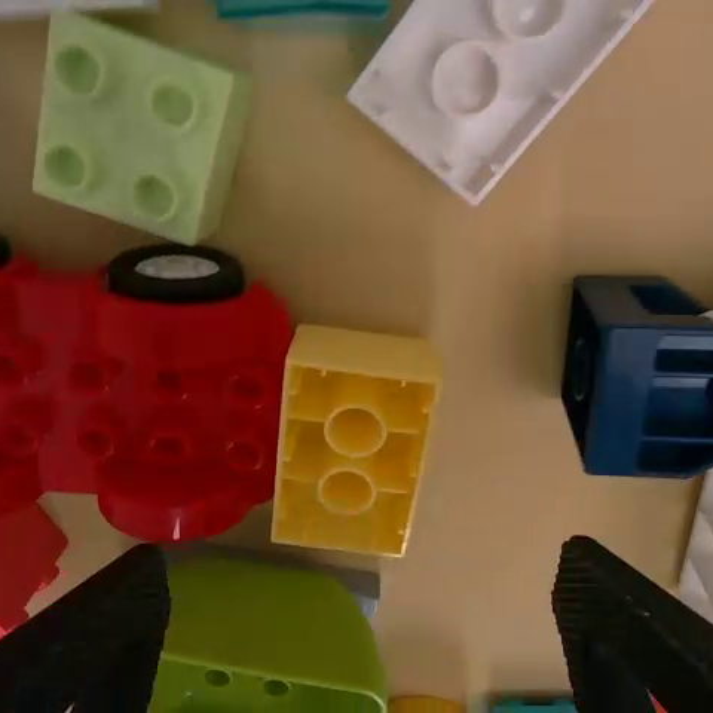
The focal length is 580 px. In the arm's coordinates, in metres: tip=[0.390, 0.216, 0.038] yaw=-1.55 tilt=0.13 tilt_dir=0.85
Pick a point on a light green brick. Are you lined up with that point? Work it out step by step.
Light green brick: at (141, 129)
Going straight down, the gripper lands at: (377, 461)
Offset right in the image ≈ -0.042 m
Offset up in the image ≈ 0.069 m
Image right, in the arm's axes = (cos(yaw), sin(yaw)) = (cos(-1.55), sin(-1.55)) = (0.021, -1.000)
Image up, in the arm's axes = (-sin(yaw), cos(yaw)) = (1.000, 0.021)
Move = offset right × image right + offset up × image up = -0.042 × (0.021, -1.000) + 0.069 × (1.000, 0.021) = (0.068, 0.043) m
Goal = tip + move = (0.390, 0.216) + (0.068, 0.043) = (0.458, 0.259) m
Length of the move = √(0.068² + 0.043²) = 0.080 m
Lined up (within 0.02 m)? 0.080 ≥ 0.02, so no
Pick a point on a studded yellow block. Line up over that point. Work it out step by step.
Studded yellow block: at (358, 400)
Going straight down, the gripper lands at: (377, 461)
Offset right in the image ≈ -0.004 m
Offset up in the image ≈ 0.016 m
Image right, in the arm's axes = (cos(yaw), sin(yaw)) = (cos(-1.55), sin(-1.55)) = (0.021, -1.000)
Image up, in the arm's axes = (-sin(yaw), cos(yaw)) = (1.000, 0.021)
Move = offset right × image right + offset up × image up = -0.004 × (0.021, -1.000) + 0.016 × (1.000, 0.021) = (0.016, 0.004) m
Goal = tip + move = (0.390, 0.216) + (0.016, 0.004) = (0.406, 0.220) m
Length of the move = √(0.016² + 0.004²) = 0.016 m
Already lined up (within 0.02 m)? 0.016 < 0.02, so yes
